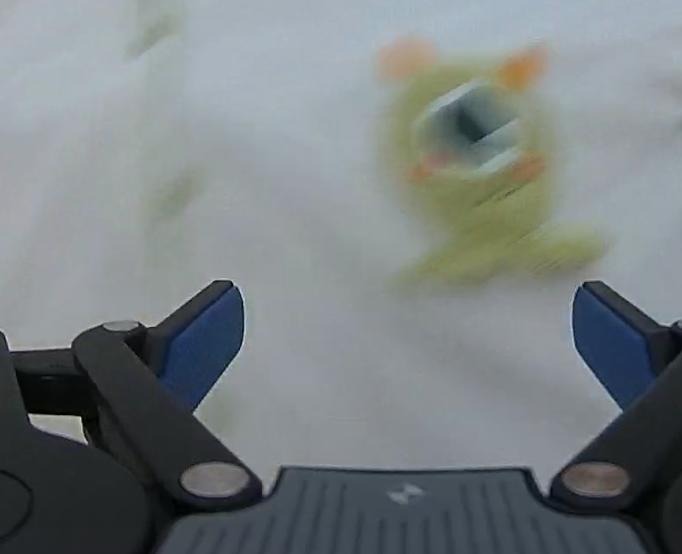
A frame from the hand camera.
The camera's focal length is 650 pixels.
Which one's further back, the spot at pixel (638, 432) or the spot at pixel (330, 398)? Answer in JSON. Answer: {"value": "spot at pixel (330, 398)"}
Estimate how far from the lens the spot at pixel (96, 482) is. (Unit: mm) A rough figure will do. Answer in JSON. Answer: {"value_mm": 69}
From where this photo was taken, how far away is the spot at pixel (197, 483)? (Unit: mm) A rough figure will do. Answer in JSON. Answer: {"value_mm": 71}
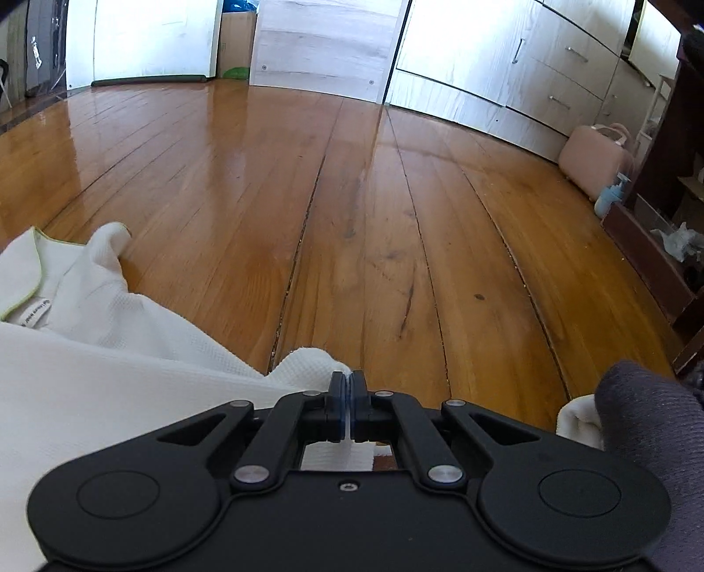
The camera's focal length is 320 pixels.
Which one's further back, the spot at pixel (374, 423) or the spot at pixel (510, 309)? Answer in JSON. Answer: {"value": "spot at pixel (510, 309)"}
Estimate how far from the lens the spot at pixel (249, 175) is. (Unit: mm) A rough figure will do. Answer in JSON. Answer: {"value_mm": 417}
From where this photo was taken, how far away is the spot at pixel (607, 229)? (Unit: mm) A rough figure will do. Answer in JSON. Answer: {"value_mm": 630}
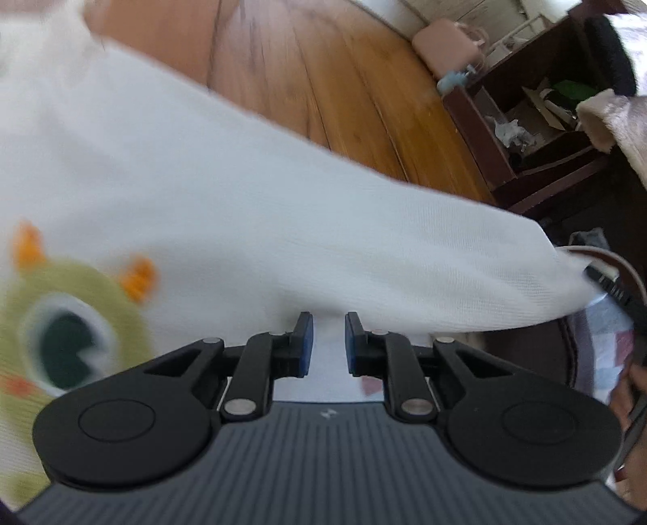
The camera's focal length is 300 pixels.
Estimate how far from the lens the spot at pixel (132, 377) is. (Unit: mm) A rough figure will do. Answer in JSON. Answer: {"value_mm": 68}
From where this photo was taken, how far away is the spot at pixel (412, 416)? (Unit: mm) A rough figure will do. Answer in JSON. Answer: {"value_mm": 64}
